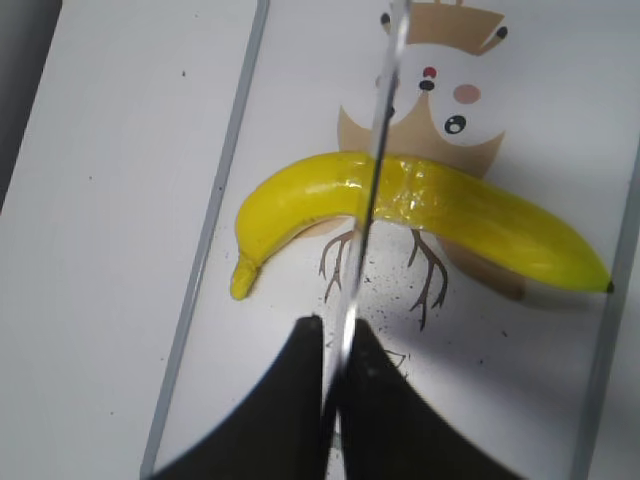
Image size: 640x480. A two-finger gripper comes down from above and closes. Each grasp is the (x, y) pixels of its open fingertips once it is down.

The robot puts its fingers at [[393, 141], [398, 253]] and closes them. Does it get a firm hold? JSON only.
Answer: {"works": true}

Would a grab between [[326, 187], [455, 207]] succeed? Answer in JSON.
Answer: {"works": false, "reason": "too_narrow"}

